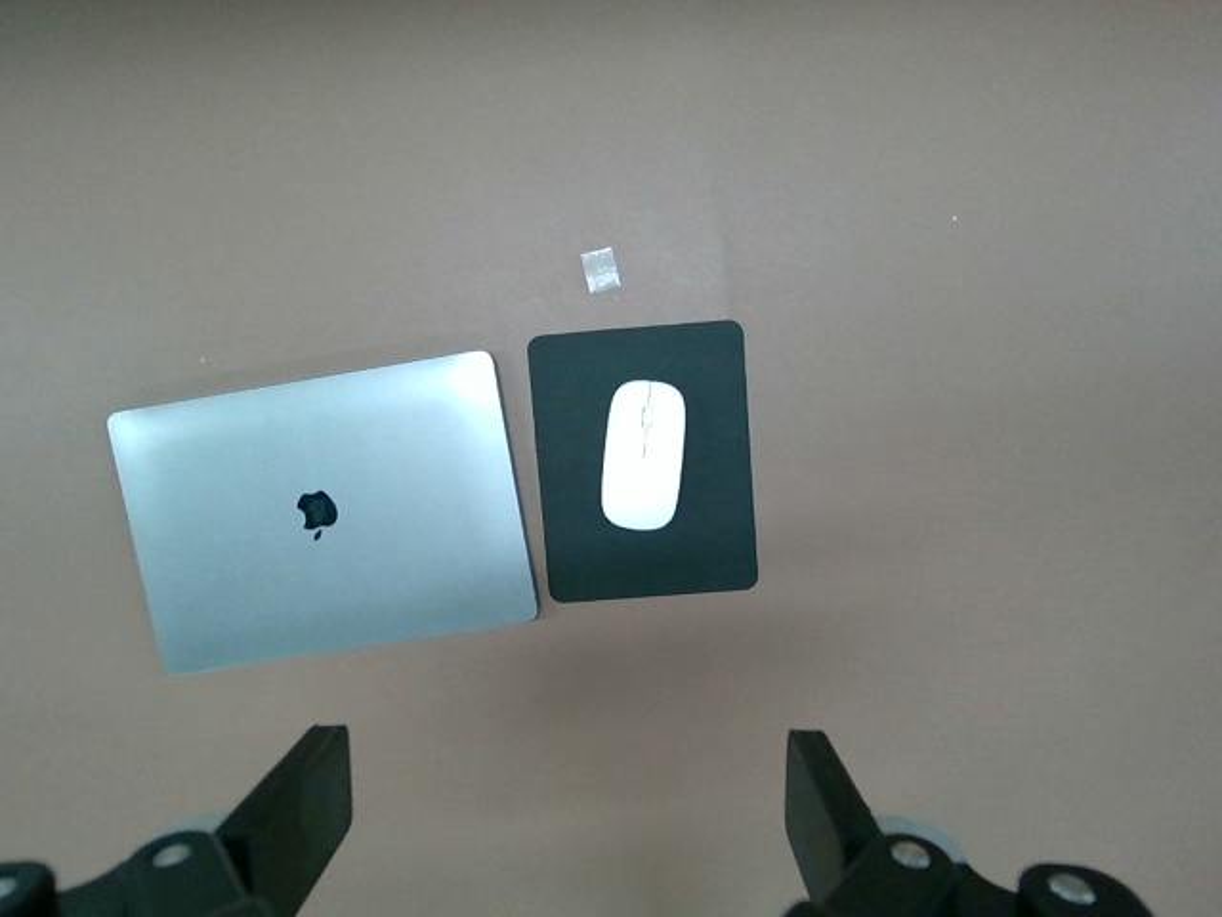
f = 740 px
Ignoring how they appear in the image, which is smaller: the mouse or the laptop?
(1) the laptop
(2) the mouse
2
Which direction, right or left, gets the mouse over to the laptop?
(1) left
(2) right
1
